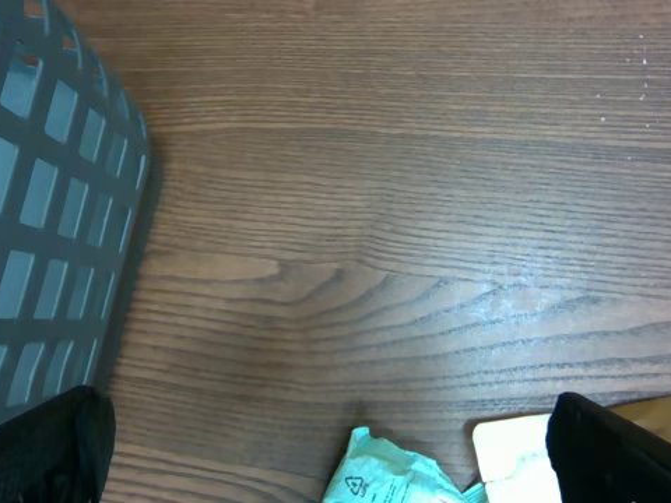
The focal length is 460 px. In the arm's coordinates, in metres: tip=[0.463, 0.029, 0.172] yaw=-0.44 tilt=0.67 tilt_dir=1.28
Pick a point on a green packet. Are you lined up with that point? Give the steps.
Green packet: pixel (386, 474)
Going straight down, the gripper lands at: (360, 369)
Gap right in the image: about 0.014 m
Gap up in the image: about -0.051 m
Image right, in the arm's axes = (cos(yaw), sin(yaw)) = (cos(-0.44), sin(-0.44)) = (0.905, -0.426)
Image up, in the arm's axes = (-sin(yaw), cos(yaw)) = (0.426, 0.905)
Move = gap right * image right + gap up * image up = 0.014 * (0.905, -0.426) + (-0.051) * (0.426, 0.905) = (-0.009, -0.052) m
New position = tip + move = (0.463, 0.029) + (-0.009, -0.052) = (0.454, -0.023) m
Distance to move = sqrt((-0.009)^2 + (-0.052)^2) = 0.053 m
Lined up (within 0.02 m)? 0.053 >= 0.02, so no
